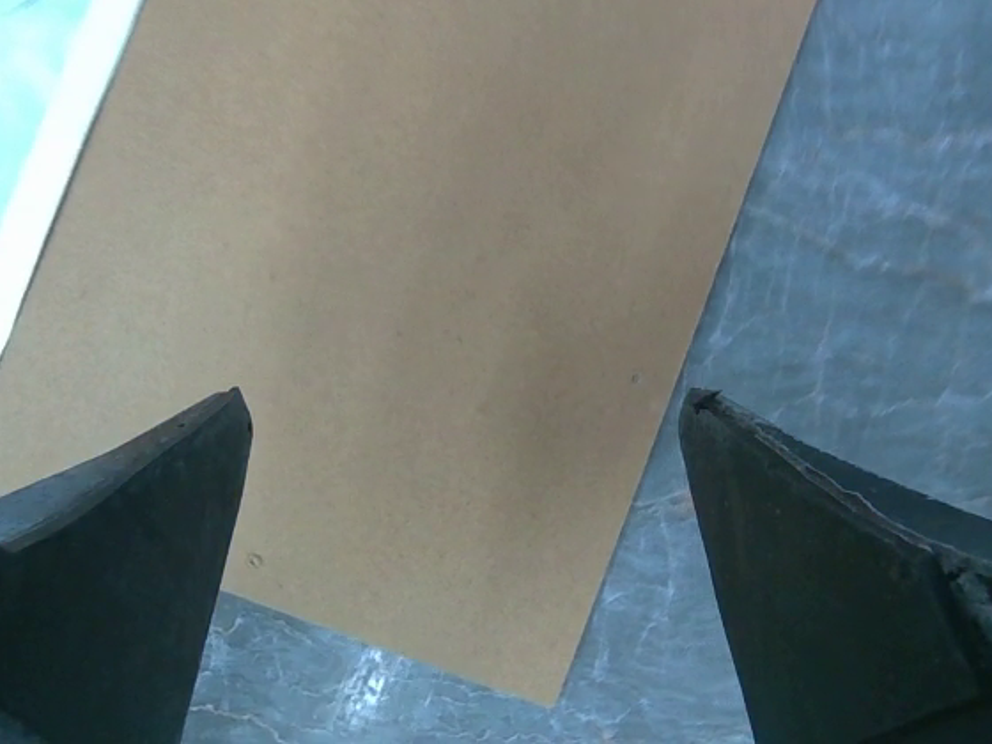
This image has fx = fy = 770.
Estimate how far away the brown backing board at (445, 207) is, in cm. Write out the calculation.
Actual size ≈ 20.9 cm
Endpoints: (114, 85), (702, 302)
Size in the image = √((702 − 114)² + (302 − 85)²) = 627 px
Depth = focal length × actual size / size in the image = 770 × 20.9 / 627 = 25.7 cm
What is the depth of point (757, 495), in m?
0.109
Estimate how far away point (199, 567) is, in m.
0.122
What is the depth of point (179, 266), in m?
0.256
